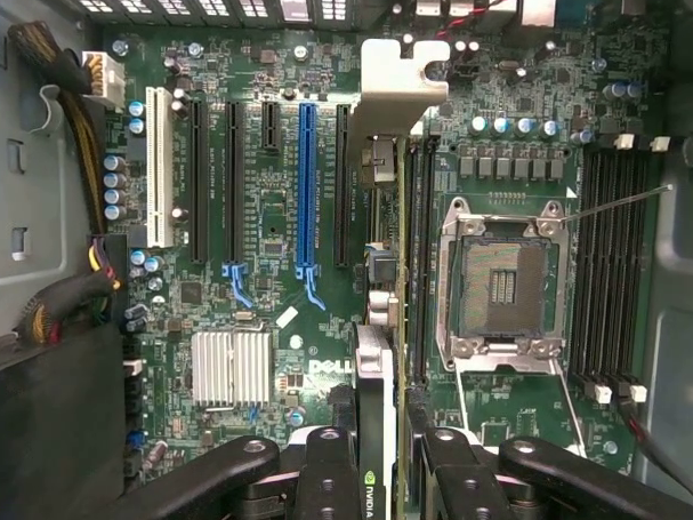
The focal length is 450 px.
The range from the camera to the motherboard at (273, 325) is 10.4 inches.
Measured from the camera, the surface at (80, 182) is 9.6 inches away.
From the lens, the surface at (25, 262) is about 8.0 inches away.
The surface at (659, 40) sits 10.0 inches from the camera.
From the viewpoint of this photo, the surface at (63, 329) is 8.0 inches away.
